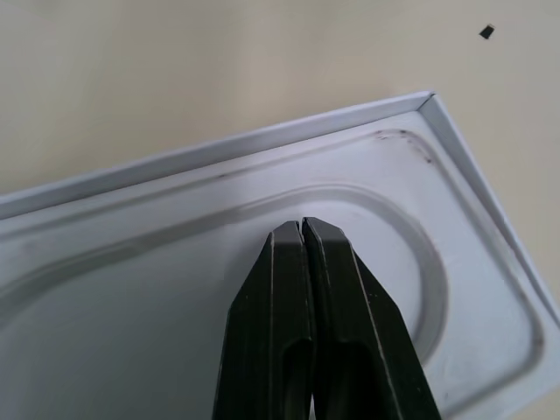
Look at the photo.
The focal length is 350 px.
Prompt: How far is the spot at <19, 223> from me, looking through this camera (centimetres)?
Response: 8.8 cm.

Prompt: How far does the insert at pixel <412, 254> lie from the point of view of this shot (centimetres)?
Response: 11.1 cm.

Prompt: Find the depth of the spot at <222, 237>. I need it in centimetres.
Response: 9.9 cm.

